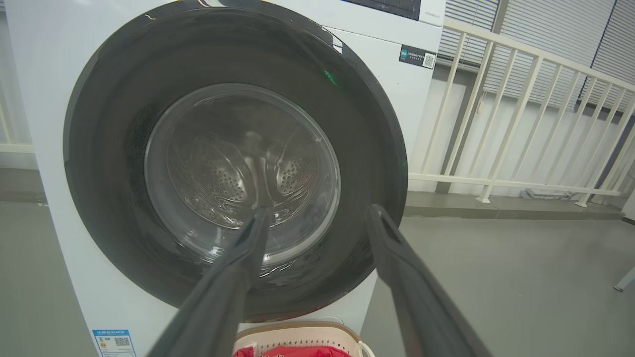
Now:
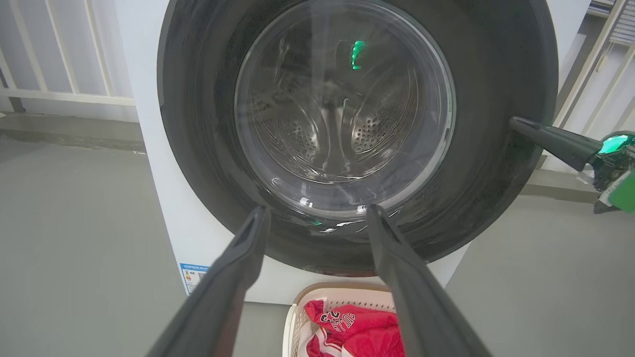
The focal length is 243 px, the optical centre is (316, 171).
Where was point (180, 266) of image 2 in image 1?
[93, 332]
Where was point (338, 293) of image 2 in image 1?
[268, 336]
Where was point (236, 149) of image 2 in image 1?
[151, 205]
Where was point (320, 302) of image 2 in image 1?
[250, 349]
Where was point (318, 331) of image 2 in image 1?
out of view
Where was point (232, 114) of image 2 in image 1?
[146, 172]
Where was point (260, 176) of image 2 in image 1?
[178, 228]
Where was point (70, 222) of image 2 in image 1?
out of view
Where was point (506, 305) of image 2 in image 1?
hidden
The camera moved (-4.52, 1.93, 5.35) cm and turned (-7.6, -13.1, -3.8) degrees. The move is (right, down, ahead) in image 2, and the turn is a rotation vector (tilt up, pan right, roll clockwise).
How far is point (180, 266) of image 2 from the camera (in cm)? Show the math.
Match in image 1: (93, 332)
Lens distortion: too large to triangulate
Estimated depth ≈ 50.4 cm
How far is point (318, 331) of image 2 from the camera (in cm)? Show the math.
Match in image 1: out of view, so can't triangulate
Estimated depth ≈ 46.5 cm
